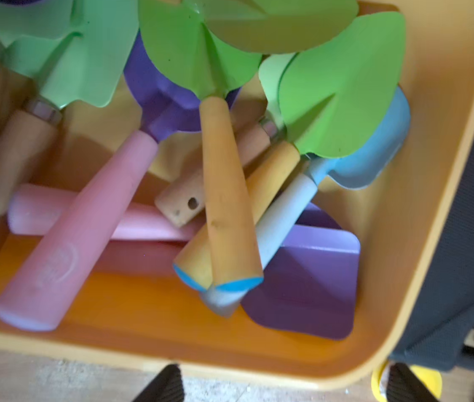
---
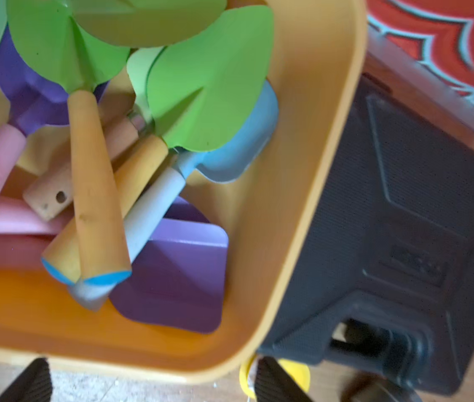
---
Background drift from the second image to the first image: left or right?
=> right
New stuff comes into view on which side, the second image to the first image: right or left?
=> left
